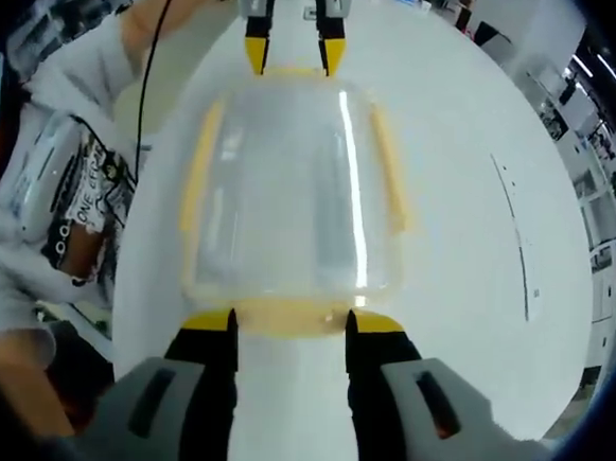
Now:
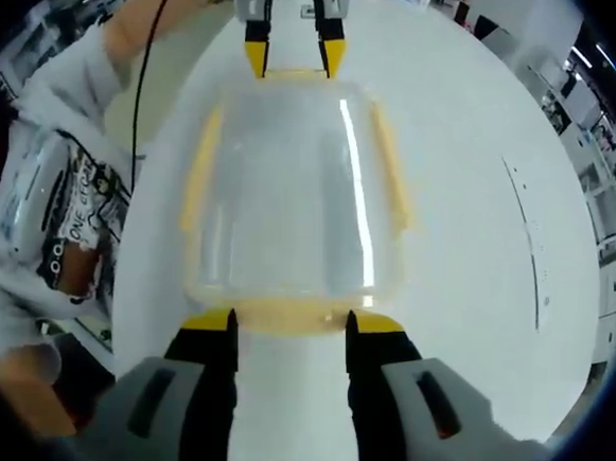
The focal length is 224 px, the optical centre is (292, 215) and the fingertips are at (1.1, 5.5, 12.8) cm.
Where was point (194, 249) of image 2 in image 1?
[193, 248]
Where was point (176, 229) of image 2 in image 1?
[176, 228]
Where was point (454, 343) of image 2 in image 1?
[451, 343]
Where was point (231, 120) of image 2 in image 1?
[231, 116]
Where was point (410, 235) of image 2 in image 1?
[408, 237]
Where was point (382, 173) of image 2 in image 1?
[380, 174]
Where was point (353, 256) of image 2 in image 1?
[349, 257]
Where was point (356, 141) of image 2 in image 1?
[355, 141]
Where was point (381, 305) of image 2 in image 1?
[377, 305]
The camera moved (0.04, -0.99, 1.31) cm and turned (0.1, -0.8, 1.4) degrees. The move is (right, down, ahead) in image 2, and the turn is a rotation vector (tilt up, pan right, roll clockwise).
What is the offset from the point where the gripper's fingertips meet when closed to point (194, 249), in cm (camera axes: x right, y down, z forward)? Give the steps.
Same point in image 1: (193, 248)
Lens distortion: too large to triangulate
Depth by eye ≈ 20.3 cm
Right of the camera ≈ -9.6 cm
Down from the camera ≈ 3.4 cm
From the fingertips = (right, down, depth) − fingertips = (-9.6, 3.4, 20.3) − (1.1, 5.5, 12.8) = (-10.7, -2.1, 7.5) cm
If I closed now, would that point be between the fingertips? no
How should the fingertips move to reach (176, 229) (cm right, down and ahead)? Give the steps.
Same point in image 1: (176, 228)
Lens distortion: small
Without the rotation = (176, 228) rotated by (-0.1, 0.8, -1.4) degrees = (180, 231)
Disparity in x = 180 − 176 = 4 px, too small to triangulate
Depth by eye ≈ 21.2 cm
Right of the camera ≈ -12.1 cm
Down from the camera ≈ 1.5 cm
From the fingertips = (right, down, depth) − fingertips = (-12.1, 1.5, 21.2) − (1.1, 5.5, 12.8) = (-13.2, -4.0, 8.4) cm
If I closed now, would that point be between the fingertips? no
